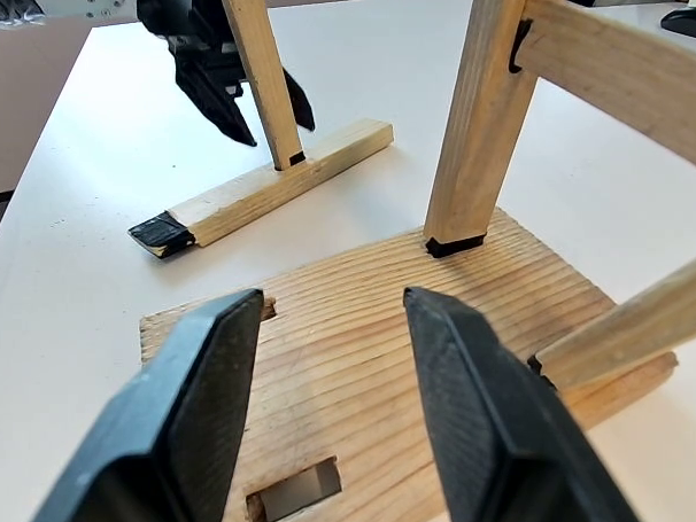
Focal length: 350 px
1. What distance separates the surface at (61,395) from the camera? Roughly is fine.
7 inches
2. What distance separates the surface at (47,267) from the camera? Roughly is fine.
9 inches
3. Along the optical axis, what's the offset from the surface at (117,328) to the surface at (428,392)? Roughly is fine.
-5 inches
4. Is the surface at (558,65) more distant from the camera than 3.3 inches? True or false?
True
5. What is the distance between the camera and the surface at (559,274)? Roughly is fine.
7 inches
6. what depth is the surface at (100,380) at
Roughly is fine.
7 inches
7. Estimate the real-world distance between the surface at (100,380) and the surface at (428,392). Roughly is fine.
7 inches
